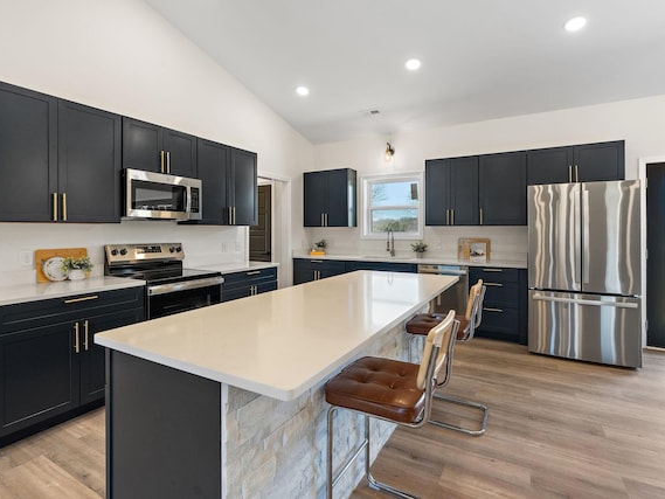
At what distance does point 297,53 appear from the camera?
12.5ft

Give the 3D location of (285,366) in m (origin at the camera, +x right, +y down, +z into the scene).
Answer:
(-0.13, 0.33, 1.07)

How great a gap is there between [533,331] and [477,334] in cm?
78

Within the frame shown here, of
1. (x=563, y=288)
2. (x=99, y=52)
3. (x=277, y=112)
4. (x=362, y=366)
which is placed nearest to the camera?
(x=362, y=366)

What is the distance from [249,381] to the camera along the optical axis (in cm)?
98

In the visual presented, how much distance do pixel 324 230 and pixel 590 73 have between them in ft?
12.3

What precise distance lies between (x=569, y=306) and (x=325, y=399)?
3.16m

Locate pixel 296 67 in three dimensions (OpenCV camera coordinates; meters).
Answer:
(-0.39, -1.95, 4.05)

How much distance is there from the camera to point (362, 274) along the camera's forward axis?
3143 mm

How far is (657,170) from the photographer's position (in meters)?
3.95

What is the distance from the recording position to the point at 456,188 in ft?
15.4

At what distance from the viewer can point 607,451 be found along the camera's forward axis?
86.3 inches

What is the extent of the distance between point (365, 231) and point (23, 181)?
4098 mm

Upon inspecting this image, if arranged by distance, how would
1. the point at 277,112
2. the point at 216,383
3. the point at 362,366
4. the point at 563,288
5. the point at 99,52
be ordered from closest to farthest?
1. the point at 216,383
2. the point at 362,366
3. the point at 99,52
4. the point at 563,288
5. the point at 277,112

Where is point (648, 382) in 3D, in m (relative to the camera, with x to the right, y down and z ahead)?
(2.64, 1.12, 3.19)

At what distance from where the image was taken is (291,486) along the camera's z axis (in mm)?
1445

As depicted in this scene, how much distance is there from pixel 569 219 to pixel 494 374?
1.65 m

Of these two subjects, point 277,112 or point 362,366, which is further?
point 277,112

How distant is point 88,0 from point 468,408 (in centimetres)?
434

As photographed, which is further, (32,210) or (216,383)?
(32,210)

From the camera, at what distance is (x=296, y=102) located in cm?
480

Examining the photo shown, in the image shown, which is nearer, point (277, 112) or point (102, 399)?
point (102, 399)

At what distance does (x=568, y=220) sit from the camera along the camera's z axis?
3645 mm
